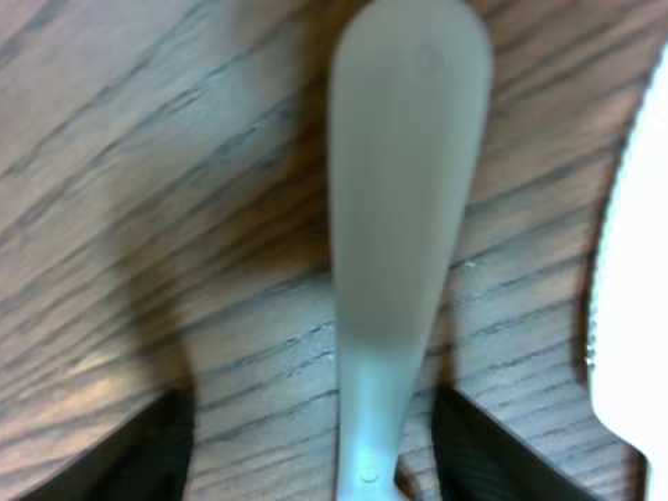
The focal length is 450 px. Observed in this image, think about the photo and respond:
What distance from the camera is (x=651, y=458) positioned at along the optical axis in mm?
98

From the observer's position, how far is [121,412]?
0.320 feet

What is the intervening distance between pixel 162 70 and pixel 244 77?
1.2cm

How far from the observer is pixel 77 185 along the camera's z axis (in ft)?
0.24

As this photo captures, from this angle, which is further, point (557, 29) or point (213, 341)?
point (213, 341)

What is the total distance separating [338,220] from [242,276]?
0.02 metres

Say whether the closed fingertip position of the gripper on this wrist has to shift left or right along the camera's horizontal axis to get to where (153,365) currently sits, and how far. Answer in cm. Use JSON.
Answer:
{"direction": "left", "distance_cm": 3.1}

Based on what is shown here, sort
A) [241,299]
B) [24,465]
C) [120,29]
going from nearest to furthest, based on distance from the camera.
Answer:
[120,29]
[241,299]
[24,465]

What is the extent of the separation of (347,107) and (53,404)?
9.1cm

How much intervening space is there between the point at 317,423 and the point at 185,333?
0.04m

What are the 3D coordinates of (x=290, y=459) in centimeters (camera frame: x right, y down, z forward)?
(-1.0, 4.9, 10.5)

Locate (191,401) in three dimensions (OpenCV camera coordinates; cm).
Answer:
(-3.0, 3.2, 9.4)

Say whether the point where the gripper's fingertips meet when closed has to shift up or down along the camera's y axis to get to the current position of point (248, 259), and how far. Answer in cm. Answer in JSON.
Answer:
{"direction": "up", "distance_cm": 3.3}

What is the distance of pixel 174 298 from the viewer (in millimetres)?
84

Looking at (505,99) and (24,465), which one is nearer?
(505,99)

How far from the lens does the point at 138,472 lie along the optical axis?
0.07 m

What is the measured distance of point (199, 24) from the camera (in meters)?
0.06

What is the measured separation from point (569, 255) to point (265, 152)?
5.6 cm

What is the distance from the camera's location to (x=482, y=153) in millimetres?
73

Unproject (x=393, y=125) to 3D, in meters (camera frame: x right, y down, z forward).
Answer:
(0.008, -0.017, 0.062)

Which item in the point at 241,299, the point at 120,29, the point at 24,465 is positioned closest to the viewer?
the point at 120,29

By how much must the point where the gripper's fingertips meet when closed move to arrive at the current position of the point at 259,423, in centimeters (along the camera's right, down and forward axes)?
(-1.0, 0.4, 0.4)

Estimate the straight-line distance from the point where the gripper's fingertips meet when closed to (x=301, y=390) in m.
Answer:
0.005

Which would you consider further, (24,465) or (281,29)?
(24,465)

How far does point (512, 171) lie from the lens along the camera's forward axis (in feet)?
0.24

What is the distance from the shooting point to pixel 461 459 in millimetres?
77

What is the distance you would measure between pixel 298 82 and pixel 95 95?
0.104 ft
